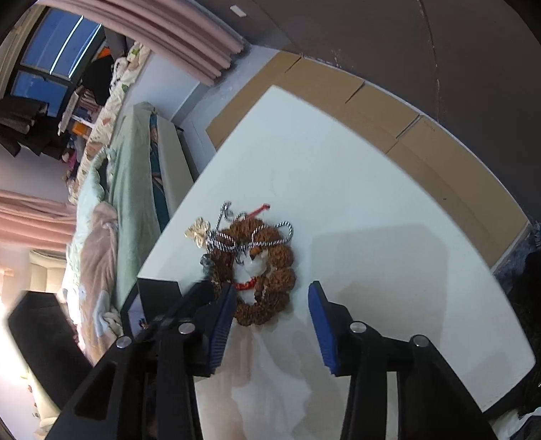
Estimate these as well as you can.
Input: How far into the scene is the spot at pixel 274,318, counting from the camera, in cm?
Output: About 16.8 centimetres.
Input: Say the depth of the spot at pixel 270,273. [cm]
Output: About 17.0 centimetres.
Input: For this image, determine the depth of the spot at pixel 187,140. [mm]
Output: About 1394 millimetres.
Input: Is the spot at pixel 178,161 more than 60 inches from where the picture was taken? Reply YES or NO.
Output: NO.
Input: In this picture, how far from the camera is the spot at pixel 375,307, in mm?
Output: About 121 millimetres.
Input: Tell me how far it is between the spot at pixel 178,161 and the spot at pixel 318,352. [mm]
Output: About 1087 millimetres.
